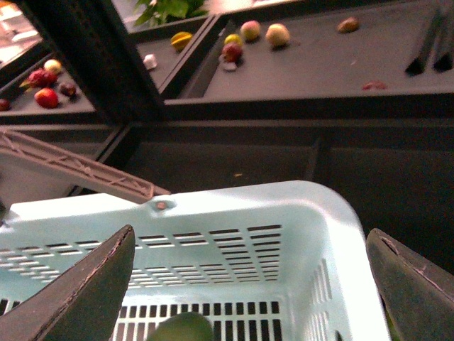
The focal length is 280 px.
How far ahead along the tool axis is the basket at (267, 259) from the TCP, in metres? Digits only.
0.115
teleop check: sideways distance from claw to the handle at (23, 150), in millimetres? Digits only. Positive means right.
-134
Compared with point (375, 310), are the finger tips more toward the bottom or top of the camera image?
top
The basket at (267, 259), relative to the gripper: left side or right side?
right
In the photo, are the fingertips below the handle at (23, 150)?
yes
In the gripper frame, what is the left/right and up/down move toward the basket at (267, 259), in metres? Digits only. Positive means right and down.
[0.030, 0.134]
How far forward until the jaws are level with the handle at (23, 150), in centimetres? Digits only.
8.1
